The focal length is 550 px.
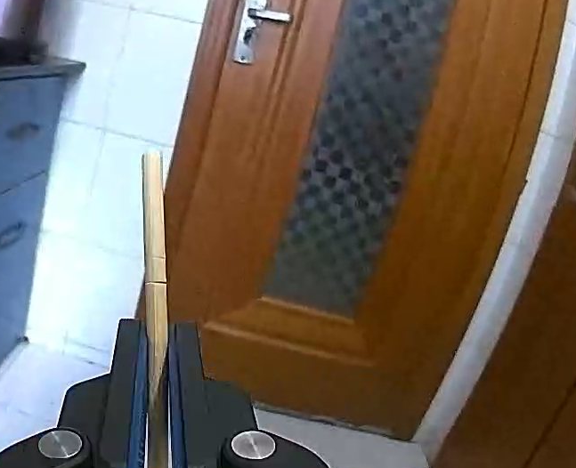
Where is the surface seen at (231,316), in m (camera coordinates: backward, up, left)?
(-1.398, -0.211, 0.140)

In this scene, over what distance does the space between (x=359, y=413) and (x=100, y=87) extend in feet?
3.64

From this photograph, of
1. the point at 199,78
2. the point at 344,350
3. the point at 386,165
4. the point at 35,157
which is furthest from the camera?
the point at 344,350

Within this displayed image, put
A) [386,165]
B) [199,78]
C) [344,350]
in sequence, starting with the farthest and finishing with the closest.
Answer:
[344,350] → [386,165] → [199,78]

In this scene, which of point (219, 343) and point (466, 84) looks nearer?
point (466, 84)

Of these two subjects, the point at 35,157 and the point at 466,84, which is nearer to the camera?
the point at 35,157

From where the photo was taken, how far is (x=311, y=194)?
4.329ft

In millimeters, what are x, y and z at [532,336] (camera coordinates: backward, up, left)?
(-1168, -238, -573)

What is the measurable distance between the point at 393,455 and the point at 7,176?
4.020 feet

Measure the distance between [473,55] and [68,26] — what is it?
97.3 cm

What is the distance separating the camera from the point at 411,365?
1.46 meters

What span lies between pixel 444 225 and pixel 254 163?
50.3cm

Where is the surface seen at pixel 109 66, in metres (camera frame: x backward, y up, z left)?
(-1.190, 0.392, 0.406)

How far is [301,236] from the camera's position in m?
1.35

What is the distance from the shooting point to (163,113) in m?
1.24

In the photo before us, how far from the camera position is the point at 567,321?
1.05 metres

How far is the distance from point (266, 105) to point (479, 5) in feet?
1.91

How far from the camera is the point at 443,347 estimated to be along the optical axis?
144.6 cm

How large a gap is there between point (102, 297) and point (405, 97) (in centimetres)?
91.3

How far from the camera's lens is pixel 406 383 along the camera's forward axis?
147.7 centimetres

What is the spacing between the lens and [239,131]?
1.25 metres

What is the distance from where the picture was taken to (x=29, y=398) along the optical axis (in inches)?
47.34

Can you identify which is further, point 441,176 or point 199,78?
point 441,176
